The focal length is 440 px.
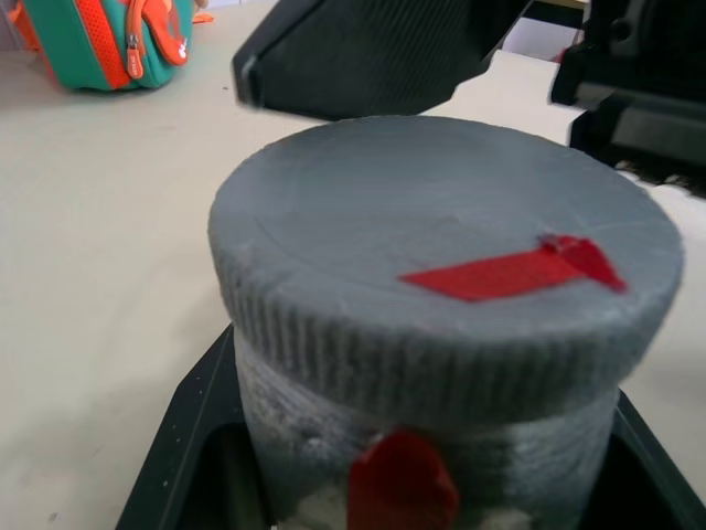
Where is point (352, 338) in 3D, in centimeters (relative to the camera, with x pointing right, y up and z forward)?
(0.0, -0.8, 5.0)

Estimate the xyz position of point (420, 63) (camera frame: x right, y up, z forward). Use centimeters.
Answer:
(1.2, 3.5, 7.5)

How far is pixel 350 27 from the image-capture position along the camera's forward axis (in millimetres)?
64

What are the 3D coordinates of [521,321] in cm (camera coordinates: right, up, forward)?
(1.9, -0.6, 4.9)

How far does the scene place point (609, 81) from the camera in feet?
0.289

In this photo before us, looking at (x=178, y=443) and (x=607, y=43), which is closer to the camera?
(x=178, y=443)

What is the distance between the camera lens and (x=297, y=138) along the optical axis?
64mm

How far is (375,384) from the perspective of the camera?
0.171ft

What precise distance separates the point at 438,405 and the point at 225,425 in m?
0.030

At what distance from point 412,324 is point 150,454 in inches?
1.56

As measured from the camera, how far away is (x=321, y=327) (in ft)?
0.165

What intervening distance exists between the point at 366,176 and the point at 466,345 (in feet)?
0.085

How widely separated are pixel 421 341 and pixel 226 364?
0.122 ft

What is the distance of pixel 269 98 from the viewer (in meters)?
0.065

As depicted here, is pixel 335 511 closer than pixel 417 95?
Yes

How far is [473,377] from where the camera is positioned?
0.050m

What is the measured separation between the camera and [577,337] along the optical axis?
1.91 inches

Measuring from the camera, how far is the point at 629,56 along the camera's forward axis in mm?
86

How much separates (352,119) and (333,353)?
0.037 meters

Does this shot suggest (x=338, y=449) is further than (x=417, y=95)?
No
